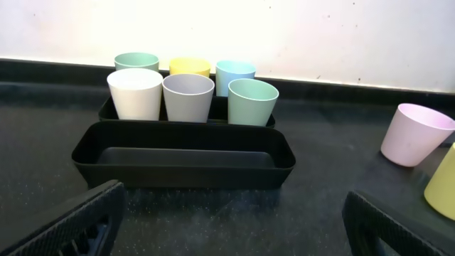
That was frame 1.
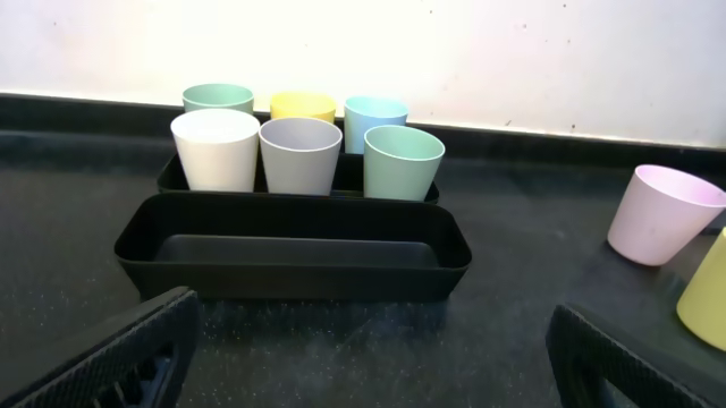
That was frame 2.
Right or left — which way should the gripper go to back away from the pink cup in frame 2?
Left

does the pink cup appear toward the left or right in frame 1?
Right

